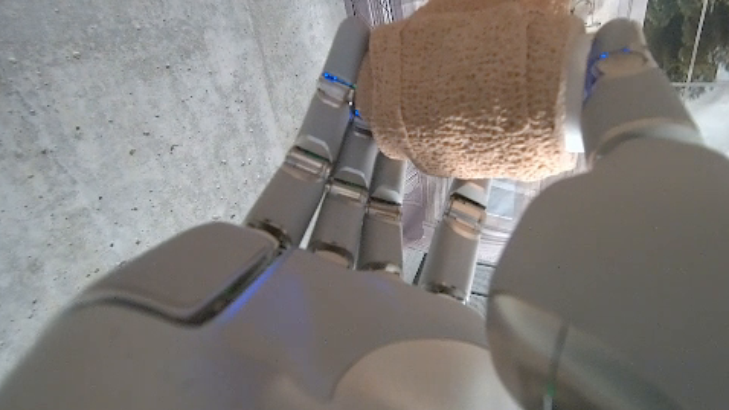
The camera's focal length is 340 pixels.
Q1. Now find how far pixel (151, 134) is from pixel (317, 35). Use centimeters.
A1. 45.5 cm

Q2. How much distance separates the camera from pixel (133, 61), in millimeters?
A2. 488 mm

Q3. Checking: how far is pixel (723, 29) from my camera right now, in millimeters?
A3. 438 mm

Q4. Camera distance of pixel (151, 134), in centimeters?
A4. 52.1 cm

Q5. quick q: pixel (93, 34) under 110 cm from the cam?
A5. yes

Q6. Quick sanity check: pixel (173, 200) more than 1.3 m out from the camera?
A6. no

